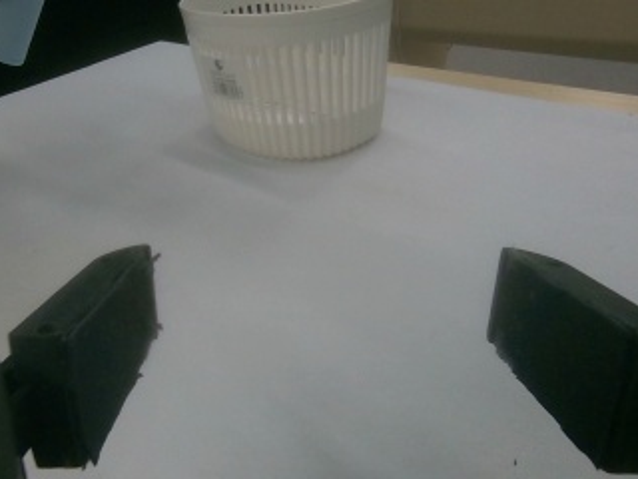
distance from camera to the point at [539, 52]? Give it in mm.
Around 1499 millimeters.

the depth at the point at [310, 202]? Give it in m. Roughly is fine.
Around 0.28 meters.

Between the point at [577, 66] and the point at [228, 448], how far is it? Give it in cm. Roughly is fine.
About 169 centimeters.

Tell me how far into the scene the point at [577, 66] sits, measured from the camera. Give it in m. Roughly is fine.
Roughly 1.47 meters from the viewpoint.

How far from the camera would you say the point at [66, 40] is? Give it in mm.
About 576 millimeters from the camera.

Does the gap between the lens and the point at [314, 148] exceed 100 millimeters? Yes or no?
Yes.

